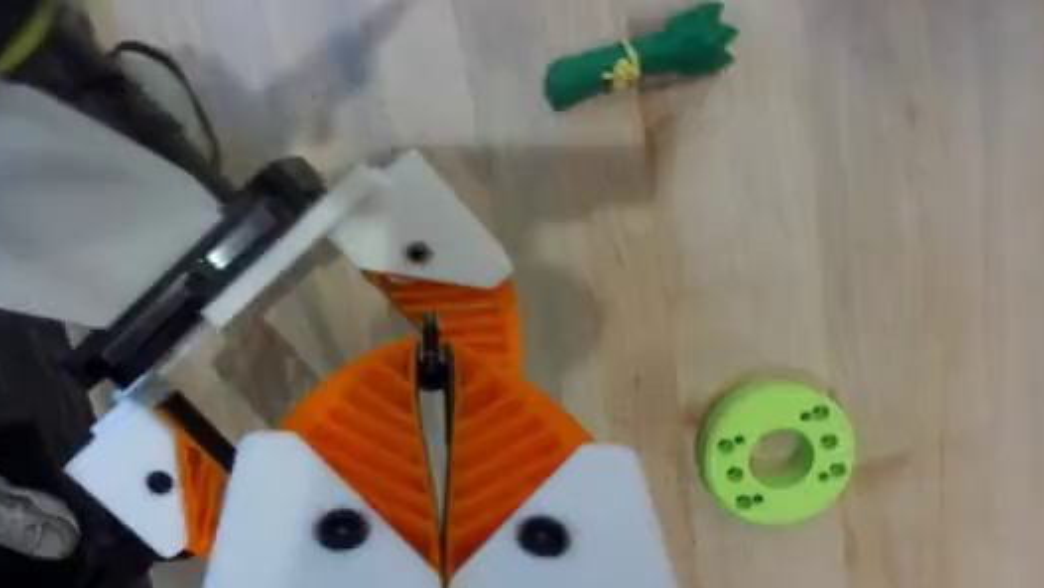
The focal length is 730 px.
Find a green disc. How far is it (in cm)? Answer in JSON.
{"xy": [773, 493], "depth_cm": 43.5}
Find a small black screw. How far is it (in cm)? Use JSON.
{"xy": [544, 535], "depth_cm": 14.2}
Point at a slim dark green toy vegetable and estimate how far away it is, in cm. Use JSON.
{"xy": [681, 50], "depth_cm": 37.6}
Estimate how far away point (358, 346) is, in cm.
44.0
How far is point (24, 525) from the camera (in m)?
1.393
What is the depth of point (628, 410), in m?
0.446
